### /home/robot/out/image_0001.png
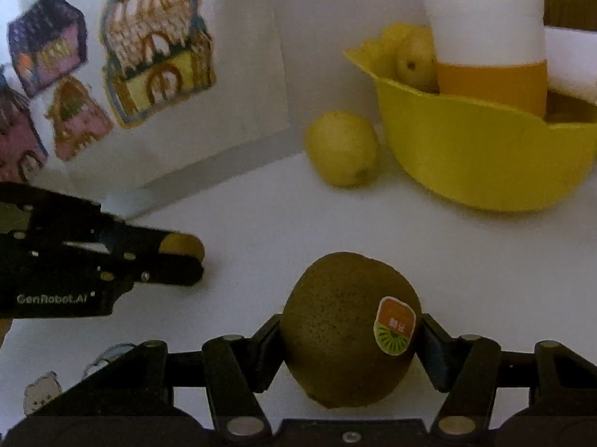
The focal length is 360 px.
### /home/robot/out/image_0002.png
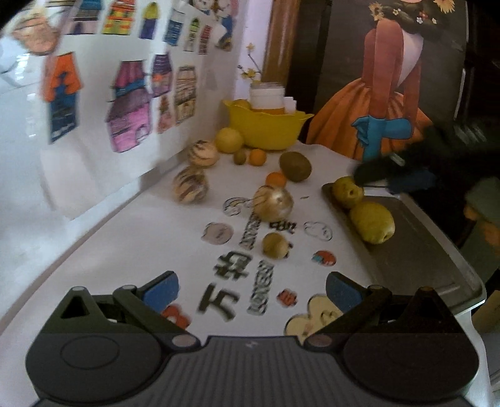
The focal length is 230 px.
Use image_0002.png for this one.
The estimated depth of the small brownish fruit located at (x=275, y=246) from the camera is 23.4 centimetres.
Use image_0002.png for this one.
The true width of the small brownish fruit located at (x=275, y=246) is 3.2 centimetres.
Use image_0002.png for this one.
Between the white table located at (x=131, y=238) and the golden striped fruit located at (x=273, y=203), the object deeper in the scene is the golden striped fruit.
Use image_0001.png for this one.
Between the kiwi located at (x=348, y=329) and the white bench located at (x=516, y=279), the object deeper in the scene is the white bench.
